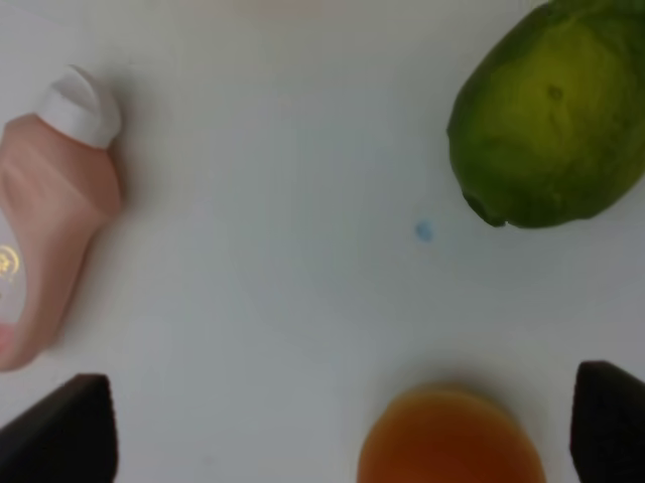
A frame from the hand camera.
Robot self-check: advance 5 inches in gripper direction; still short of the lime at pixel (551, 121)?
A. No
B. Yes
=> A.
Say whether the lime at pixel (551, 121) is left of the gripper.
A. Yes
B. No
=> B.
